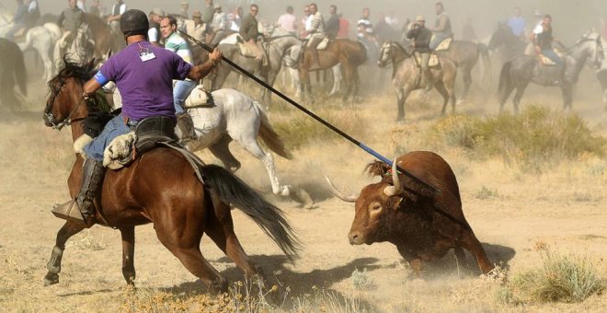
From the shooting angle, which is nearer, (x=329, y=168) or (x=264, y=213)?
(x=264, y=213)

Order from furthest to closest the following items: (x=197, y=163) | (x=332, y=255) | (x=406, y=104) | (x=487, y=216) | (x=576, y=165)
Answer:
1. (x=406, y=104)
2. (x=576, y=165)
3. (x=487, y=216)
4. (x=332, y=255)
5. (x=197, y=163)

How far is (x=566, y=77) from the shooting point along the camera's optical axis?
2262 centimetres

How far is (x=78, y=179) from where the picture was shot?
288 inches

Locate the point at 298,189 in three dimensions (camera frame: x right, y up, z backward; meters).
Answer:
(-0.07, -0.47, -12.84)

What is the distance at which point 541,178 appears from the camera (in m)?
13.4

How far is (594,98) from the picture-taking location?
27281mm

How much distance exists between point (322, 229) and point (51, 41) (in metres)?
15.7

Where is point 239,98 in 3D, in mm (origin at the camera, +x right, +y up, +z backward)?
(-864, 777, -11992)

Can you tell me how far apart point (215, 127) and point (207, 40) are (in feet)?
34.4

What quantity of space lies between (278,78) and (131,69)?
833 inches

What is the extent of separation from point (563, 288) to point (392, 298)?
144 cm

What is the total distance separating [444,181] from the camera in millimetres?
8531

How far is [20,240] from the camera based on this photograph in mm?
10648

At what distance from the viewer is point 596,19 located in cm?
4497

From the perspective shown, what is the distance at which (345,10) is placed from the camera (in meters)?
53.1

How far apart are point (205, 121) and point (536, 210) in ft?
14.6

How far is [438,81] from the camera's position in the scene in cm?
2188

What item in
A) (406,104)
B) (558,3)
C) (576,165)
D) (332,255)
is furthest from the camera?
(558,3)

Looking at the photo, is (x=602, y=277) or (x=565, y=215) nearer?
(x=602, y=277)

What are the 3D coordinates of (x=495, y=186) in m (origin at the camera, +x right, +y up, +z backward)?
(2.87, -0.45, -13.29)

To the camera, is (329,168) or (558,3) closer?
(329,168)

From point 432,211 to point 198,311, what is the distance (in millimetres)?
2663
